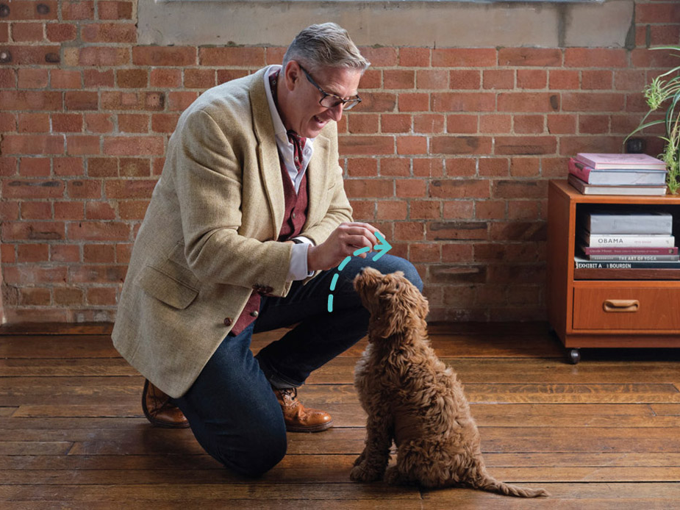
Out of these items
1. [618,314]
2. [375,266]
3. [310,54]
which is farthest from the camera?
[618,314]

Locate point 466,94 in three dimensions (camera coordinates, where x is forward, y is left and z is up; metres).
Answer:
(3.19, -0.49, 0.63)

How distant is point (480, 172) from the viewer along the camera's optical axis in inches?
128

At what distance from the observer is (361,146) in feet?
10.6

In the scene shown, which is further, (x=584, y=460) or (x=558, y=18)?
(x=558, y=18)

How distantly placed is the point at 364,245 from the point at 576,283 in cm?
128

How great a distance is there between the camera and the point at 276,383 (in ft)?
7.82

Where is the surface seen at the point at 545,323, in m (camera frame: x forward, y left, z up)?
(3.35, -0.84, -0.28)

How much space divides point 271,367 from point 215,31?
1.42 m

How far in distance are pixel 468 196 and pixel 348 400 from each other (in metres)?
1.10

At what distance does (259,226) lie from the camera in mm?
2068

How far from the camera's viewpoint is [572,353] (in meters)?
2.90

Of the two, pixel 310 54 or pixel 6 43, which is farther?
pixel 6 43

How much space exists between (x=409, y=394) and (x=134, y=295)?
77 cm

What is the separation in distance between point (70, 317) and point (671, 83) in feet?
8.30

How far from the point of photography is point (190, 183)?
1.97m

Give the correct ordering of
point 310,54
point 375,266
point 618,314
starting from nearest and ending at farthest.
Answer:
1. point 310,54
2. point 375,266
3. point 618,314

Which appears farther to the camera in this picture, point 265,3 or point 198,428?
point 265,3

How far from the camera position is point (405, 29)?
3.13 m

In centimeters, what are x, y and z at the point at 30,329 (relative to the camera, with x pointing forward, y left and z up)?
(327, 123, -30)

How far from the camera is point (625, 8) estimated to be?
312 centimetres

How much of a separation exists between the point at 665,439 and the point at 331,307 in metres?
1.01

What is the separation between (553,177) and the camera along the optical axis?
129 inches
